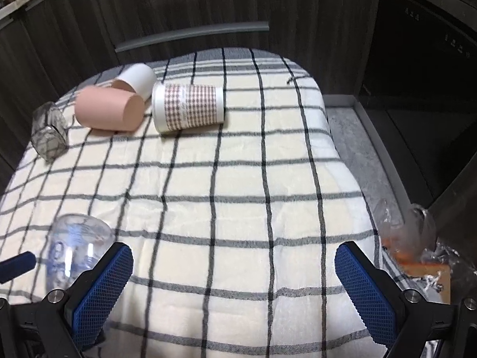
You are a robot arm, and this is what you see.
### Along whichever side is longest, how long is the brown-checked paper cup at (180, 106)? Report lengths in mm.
94

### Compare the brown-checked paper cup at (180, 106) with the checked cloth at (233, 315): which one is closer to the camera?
checked cloth

